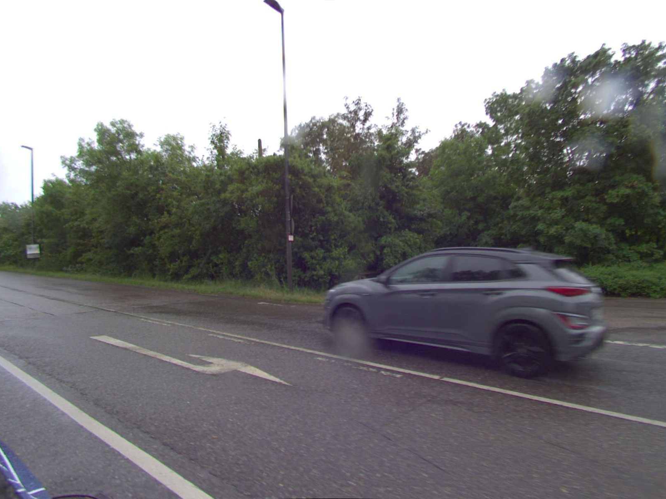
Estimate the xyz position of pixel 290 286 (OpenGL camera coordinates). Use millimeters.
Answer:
(-1476, -1240, -14411)

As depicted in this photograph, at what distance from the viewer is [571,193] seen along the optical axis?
2055cm

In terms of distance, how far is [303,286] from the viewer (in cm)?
1475

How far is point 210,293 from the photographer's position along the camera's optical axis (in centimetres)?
1532

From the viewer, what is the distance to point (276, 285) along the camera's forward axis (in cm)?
1471

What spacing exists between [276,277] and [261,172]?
3698 mm

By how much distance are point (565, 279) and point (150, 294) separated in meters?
13.3

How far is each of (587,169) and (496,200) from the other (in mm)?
5034

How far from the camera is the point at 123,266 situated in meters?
26.2

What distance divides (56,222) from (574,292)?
37.3m

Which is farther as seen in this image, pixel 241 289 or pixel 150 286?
pixel 150 286

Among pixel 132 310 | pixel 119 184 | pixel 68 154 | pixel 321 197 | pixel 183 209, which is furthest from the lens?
pixel 68 154

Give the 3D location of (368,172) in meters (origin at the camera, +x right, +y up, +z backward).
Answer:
(1.56, 3.31, -18.34)

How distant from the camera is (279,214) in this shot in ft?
56.0

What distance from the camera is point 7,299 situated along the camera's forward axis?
13598 millimetres

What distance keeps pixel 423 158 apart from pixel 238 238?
11.8 meters

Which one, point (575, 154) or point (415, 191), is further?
point (575, 154)

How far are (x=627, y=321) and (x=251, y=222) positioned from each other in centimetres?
1205

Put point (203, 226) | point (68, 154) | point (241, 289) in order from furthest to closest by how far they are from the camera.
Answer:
point (68, 154) > point (203, 226) > point (241, 289)

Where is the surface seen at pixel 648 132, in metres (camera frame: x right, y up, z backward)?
(14.13, 5.07, -18.62)

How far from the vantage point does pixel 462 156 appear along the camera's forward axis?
27141 mm

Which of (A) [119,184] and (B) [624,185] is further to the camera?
(A) [119,184]

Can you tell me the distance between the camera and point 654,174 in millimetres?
21897
